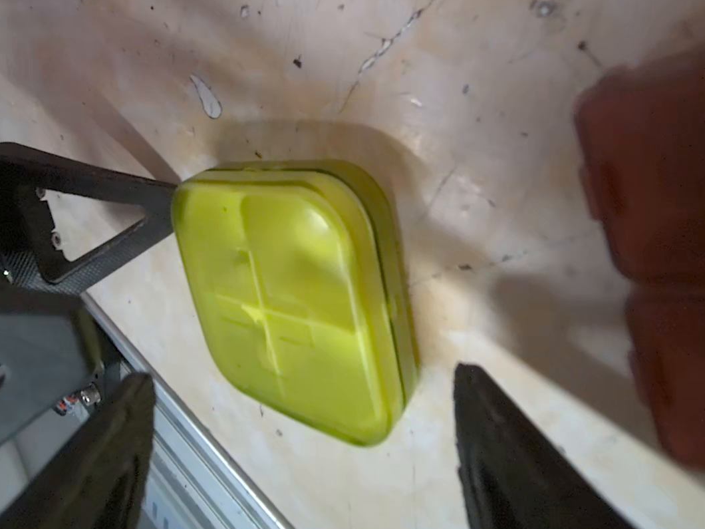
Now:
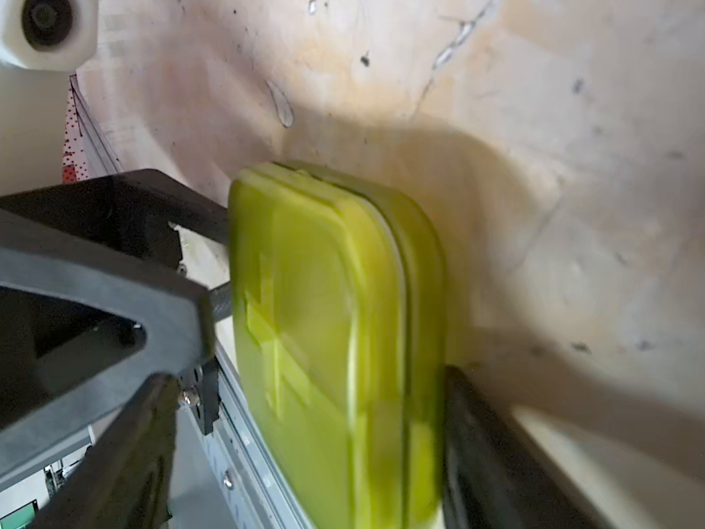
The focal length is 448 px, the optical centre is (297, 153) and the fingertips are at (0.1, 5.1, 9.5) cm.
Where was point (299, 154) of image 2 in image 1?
[228, 142]
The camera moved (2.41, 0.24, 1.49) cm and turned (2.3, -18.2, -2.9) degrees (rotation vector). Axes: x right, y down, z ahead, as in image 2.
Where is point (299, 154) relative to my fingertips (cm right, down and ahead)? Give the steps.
Same point in image 1: (228, 142)
Lens distortion: small
Corrected for the turn = (228, 142) rotated by (-2.3, 18.2, 2.9) degrees = (372, 160)
Disparity in x = 372 - 299 = 73 px
Pixels from centre = 372 - 297 = 75 px
Depth = (focal length * move right - pixels from centre * move ahead) / disparity = (448 * 2.41 - 75 * 1.49) / 73 = (1079.68 - 111.75) / 73 = 967.93 / 73 = 13.3 cm
Right of the camera = (x - centre x) * depth / focal length = (299 - 297) * 13.3 / 448 = 0.1 cm
Down from the camera = (y - centre y) * depth / focal length = (154 - 153) * 13.3 / 448 = 0.0 cm
From the fingertips = (right, down, depth) - fingertips = (0.1, 0.0, 13.3) - (0.1, 5.1, 9.5) = (0.0, -5.1, 3.8) cm
Between the fingers? no
